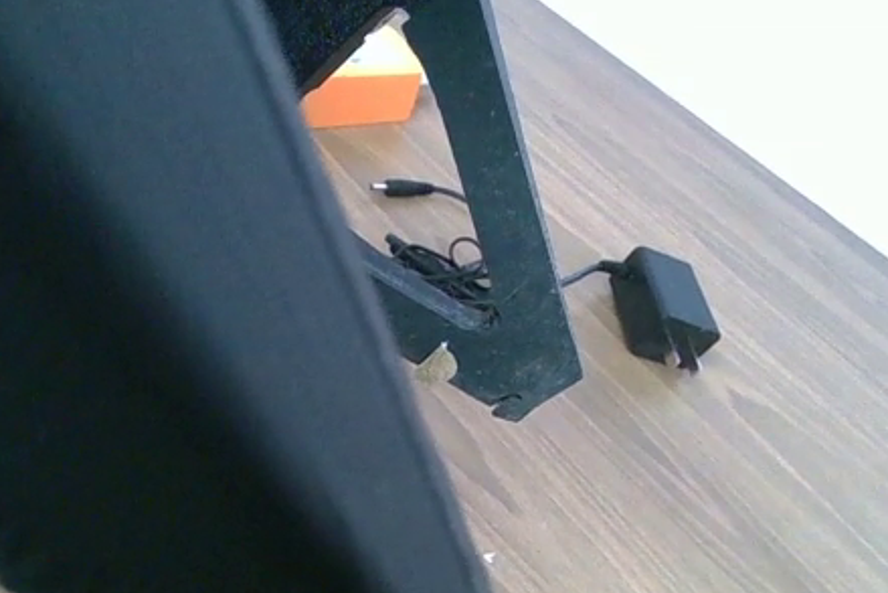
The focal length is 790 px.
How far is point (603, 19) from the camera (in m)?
0.61
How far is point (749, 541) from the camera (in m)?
0.32
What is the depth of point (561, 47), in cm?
56.5
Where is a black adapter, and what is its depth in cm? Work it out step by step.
Location: (664, 310)
Edges: (635, 251), (686, 370)
Size in the image = √((686 − 635)² + (370 − 251)²) = 129 px
True size ≈ 6.1 cm
Distance = focal length × true size / size in the image = 790 × 6.1 / 129 = 37.4 cm
